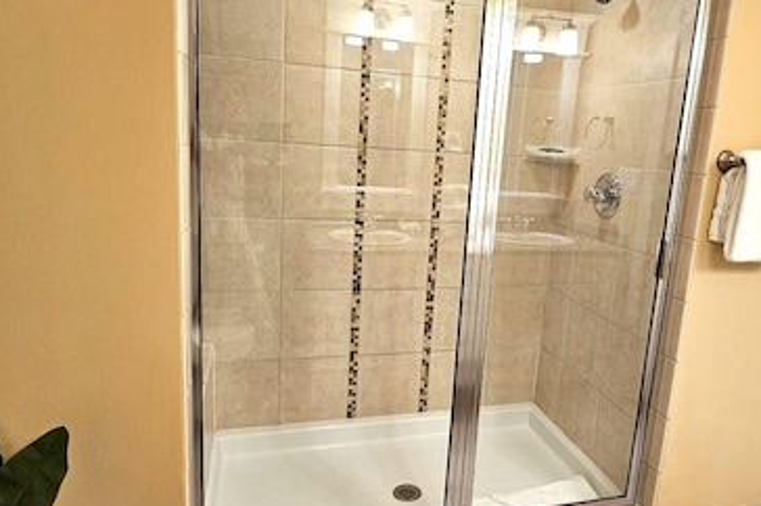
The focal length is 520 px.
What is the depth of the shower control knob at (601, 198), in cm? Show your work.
Edge pixels: (603, 173), (603, 219)
True size ≈ 18.4 cm
Apparent size = 219 - 173 = 46 px
Depth = focal length * true size / apparent size = 520 * 18.4 / 46 = 208.0 cm
